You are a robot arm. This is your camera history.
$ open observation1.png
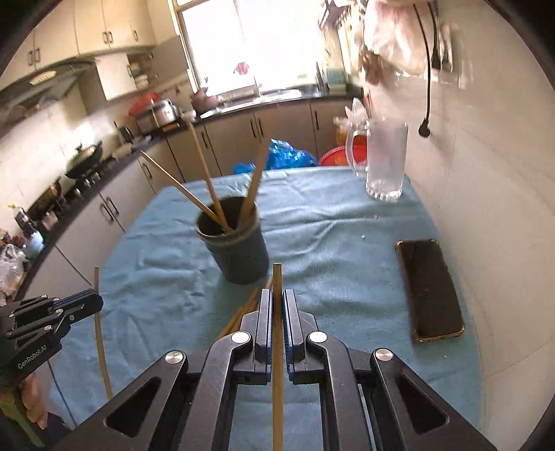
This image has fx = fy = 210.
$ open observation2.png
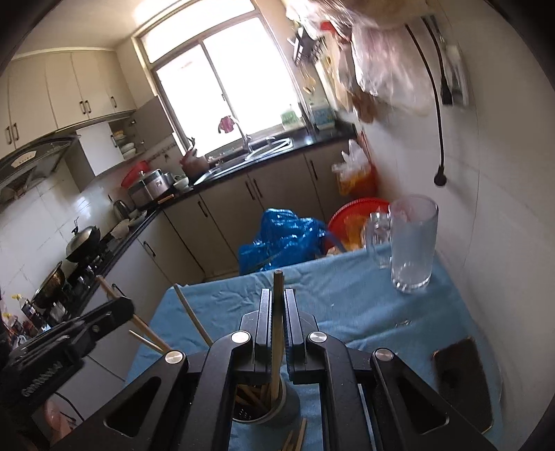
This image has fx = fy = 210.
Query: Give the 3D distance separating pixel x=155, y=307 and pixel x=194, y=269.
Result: The real-world distance between pixel x=155, y=307 and pixel x=194, y=269 is approximately 56.9 centimetres.
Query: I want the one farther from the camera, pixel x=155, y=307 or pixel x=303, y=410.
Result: Of pixel x=155, y=307 and pixel x=303, y=410, the one with the larger depth is pixel x=155, y=307.
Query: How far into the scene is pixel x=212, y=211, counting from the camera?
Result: Seen from the camera, pixel x=212, y=211 lies at a depth of 144.6 centimetres.
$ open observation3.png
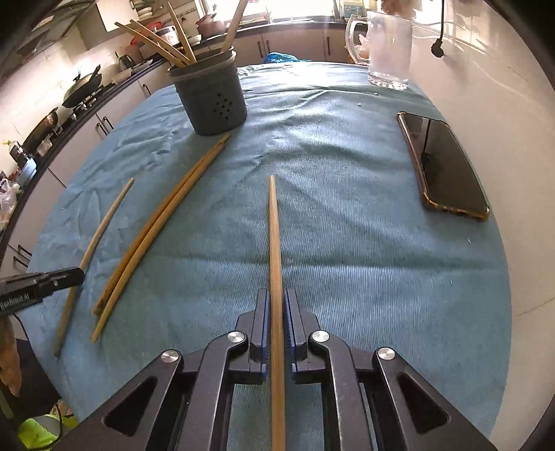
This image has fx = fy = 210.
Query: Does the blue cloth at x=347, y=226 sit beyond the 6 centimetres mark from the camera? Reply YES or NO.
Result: YES
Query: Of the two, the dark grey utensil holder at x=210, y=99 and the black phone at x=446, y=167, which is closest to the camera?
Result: For the dark grey utensil holder at x=210, y=99 versus the black phone at x=446, y=167, closer to the camera is the black phone.
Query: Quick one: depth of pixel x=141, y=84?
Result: Pixel x=141, y=84 has a depth from the camera of 88.9 centimetres.
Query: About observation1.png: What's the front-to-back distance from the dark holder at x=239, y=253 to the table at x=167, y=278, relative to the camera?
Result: The camera's distance to the table at x=167, y=278 is greater than its distance to the dark holder at x=239, y=253 by 8.0 centimetres.
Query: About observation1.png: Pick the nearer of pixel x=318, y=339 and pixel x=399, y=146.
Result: Of the two, pixel x=318, y=339 and pixel x=399, y=146, the one nearest the camera is pixel x=318, y=339.
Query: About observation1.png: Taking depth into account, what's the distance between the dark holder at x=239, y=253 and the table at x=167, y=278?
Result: The dark holder at x=239, y=253 and the table at x=167, y=278 sit about 17.4 centimetres from each other.
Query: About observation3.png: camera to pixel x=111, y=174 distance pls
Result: Pixel x=111, y=174 is at a depth of 25.2 centimetres.
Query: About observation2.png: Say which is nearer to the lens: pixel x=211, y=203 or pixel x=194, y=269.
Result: Between pixel x=211, y=203 and pixel x=194, y=269, the lens is nearest to pixel x=211, y=203.
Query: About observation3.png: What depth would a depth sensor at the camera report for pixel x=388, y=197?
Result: Looking through the camera, pixel x=388, y=197 is about 15.4 centimetres away.
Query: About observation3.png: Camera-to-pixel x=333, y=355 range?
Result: Pixel x=333, y=355 sits 6.5 centimetres from the camera.
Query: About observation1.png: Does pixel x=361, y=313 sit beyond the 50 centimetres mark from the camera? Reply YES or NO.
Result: NO
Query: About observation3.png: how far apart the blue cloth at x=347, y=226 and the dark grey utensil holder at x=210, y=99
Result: The real-world distance between the blue cloth at x=347, y=226 and the dark grey utensil holder at x=210, y=99 is approximately 19.7 centimetres.
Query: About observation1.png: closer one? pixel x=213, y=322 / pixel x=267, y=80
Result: In the depth comparison of pixel x=213, y=322 and pixel x=267, y=80, the closer one is pixel x=213, y=322.
